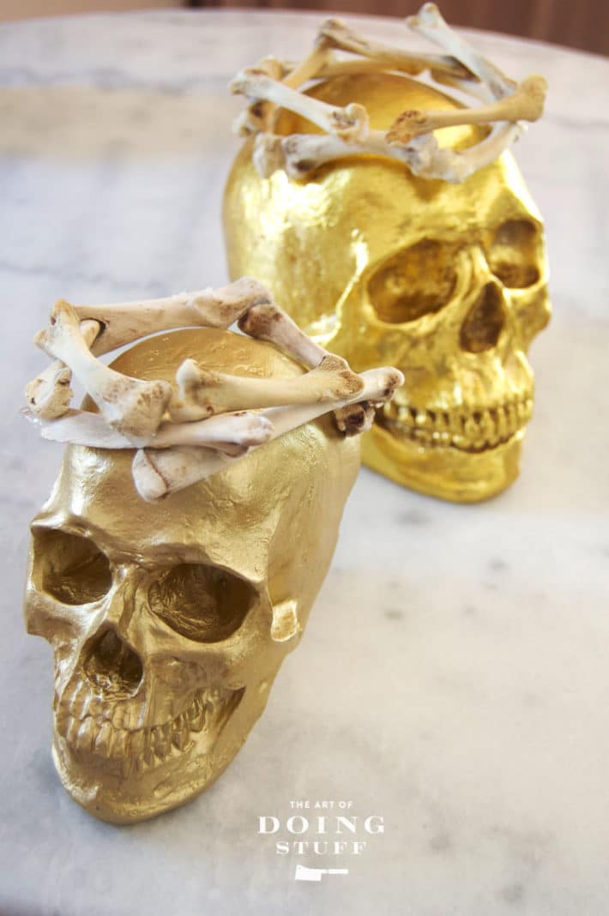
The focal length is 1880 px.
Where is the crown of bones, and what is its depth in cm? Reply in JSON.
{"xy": [200, 392], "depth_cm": 59.8}
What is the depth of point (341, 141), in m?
0.767
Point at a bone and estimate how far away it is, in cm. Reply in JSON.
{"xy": [207, 461], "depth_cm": 60.8}
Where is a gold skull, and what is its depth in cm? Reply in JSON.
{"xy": [178, 593], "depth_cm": 65.4}
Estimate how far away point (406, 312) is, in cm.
81.9
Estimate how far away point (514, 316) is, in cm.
82.4
